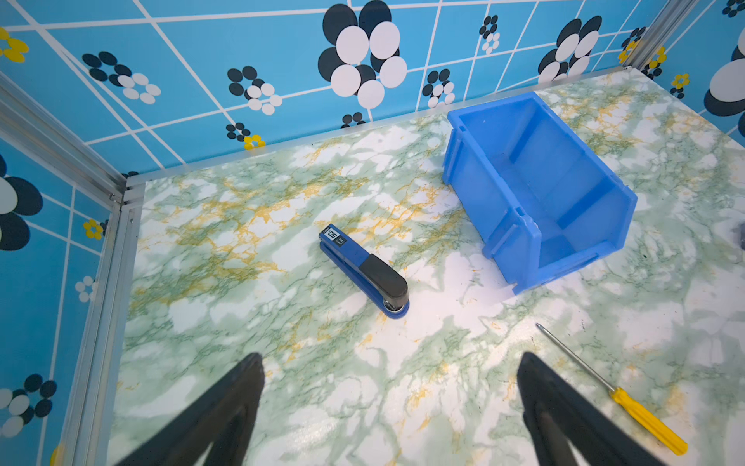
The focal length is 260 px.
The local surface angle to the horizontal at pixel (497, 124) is 87°.
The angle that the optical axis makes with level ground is 62°.
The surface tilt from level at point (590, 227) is 89°.
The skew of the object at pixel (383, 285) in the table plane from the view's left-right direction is 41°.
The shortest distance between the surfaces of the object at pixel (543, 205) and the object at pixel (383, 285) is 0.126m.
